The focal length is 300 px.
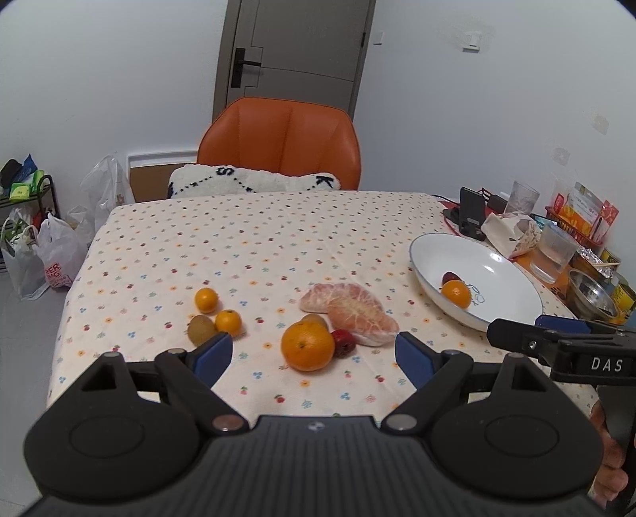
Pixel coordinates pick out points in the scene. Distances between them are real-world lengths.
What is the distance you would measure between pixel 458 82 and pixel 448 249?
1072mm

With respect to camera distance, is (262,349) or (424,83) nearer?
(262,349)

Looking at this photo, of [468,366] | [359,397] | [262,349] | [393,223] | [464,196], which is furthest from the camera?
[464,196]

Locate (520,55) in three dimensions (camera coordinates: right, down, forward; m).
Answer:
(0.780, -0.799, 0.697)

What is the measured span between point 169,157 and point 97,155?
1.480 feet

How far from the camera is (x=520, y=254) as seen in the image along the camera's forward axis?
533mm

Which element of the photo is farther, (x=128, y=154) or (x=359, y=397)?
(x=128, y=154)

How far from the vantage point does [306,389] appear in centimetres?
22.8

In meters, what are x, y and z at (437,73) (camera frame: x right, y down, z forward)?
(0.580, -0.913, 1.101)

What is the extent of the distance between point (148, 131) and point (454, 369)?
177.0cm

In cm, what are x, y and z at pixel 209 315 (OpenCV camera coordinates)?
(-10.4, 4.9, 27.5)

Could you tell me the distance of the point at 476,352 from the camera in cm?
28.3

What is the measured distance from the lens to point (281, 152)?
86.2cm

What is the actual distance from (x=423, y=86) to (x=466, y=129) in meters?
0.37

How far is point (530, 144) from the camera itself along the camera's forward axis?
79.0cm

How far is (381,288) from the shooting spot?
35.8cm

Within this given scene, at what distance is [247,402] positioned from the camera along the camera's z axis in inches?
8.17

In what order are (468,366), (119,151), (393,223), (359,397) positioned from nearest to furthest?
(468,366) → (359,397) → (393,223) → (119,151)

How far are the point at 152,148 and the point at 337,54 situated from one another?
48.64 inches

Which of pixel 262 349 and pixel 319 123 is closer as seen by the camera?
pixel 262 349

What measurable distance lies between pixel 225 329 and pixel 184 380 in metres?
0.18

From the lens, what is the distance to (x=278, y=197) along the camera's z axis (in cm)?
54.1

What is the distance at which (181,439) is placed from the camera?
5.0 centimetres
